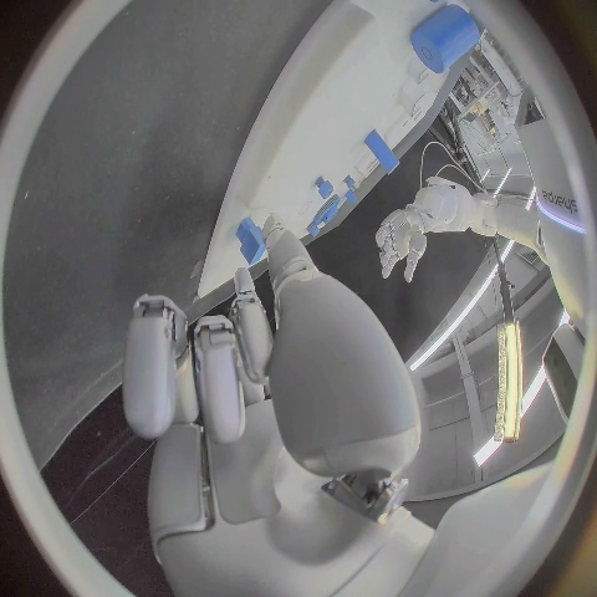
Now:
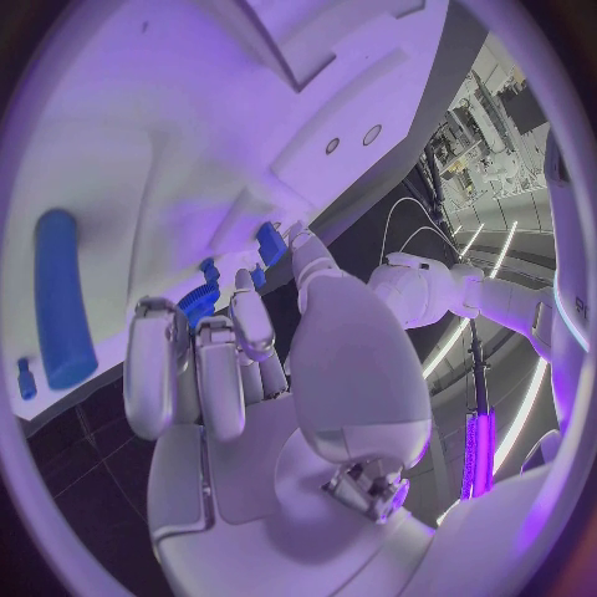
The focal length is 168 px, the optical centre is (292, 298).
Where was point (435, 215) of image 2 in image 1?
[458, 156]
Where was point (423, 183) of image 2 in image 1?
[445, 129]
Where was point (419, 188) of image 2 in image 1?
[442, 133]
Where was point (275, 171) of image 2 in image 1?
[385, 132]
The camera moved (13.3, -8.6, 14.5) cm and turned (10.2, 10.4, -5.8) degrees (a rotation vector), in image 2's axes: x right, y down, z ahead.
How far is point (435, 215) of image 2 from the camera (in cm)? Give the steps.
Match in image 1: (458, 156)
Lens distortion: too large to triangulate
Depth by eye ≈ 51.4 cm
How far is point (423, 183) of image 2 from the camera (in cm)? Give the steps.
Match in image 1: (445, 129)
Lens distortion: too large to triangulate
Depth by eye ≈ 53.8 cm
